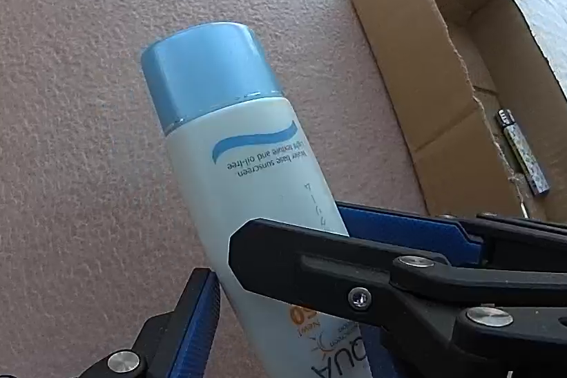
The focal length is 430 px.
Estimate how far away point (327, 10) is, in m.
0.29
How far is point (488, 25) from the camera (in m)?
0.37
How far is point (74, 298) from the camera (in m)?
0.14
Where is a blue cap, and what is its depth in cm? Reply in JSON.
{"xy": [212, 66], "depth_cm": 12.4}
